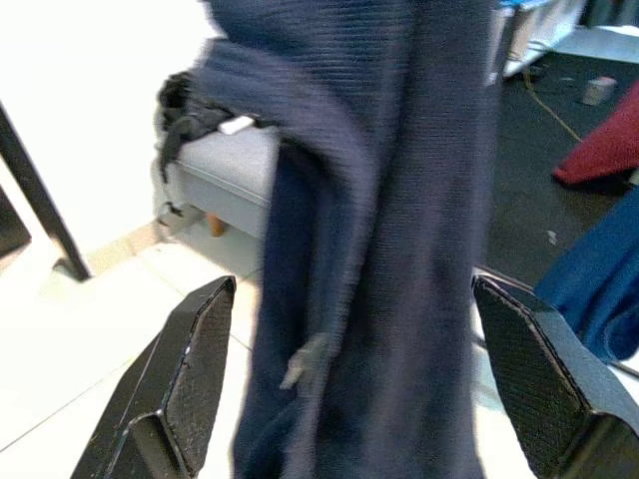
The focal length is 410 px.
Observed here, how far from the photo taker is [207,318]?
0.091 meters

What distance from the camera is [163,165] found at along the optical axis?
100.0 centimetres

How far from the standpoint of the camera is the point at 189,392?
0.078 m

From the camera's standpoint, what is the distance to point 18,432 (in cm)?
83.4

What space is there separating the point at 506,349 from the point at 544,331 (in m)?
0.015

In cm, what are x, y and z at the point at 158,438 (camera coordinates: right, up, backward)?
(-2.8, -3.5, -6.9)

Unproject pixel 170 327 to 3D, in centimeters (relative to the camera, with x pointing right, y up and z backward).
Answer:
(-3.2, -2.0, -8.7)

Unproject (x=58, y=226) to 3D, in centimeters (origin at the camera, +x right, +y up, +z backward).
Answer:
(-64.9, 2.0, -100.1)

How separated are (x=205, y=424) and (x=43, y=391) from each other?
1.037 m

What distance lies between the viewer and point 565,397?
0.234 ft

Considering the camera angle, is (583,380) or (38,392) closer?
(583,380)

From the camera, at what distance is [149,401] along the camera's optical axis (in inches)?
2.70

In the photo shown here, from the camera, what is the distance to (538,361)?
0.263ft

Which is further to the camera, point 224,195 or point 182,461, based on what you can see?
point 224,195

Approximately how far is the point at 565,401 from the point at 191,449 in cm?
6.9

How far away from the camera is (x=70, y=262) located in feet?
3.493

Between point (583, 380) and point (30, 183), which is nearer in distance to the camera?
point (583, 380)

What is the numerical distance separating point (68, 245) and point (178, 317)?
1.129m

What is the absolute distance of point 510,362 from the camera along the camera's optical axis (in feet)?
0.300

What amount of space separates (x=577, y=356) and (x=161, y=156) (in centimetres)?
104.1

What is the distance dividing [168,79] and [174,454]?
3.572 feet
